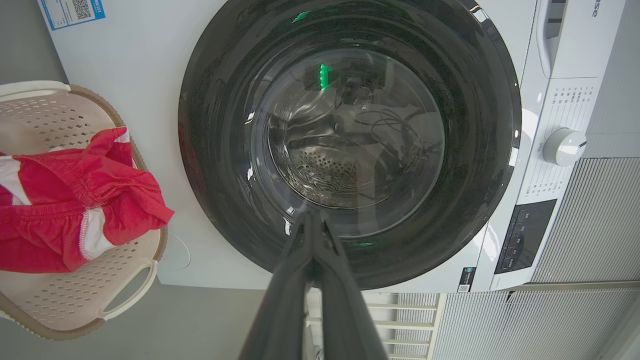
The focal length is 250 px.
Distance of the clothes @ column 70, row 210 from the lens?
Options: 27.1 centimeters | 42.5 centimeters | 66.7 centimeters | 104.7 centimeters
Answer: 27.1 centimeters
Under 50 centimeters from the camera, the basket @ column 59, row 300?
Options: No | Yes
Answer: Yes
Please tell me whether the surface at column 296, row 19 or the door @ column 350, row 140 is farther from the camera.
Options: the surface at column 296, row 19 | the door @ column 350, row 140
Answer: the door @ column 350, row 140
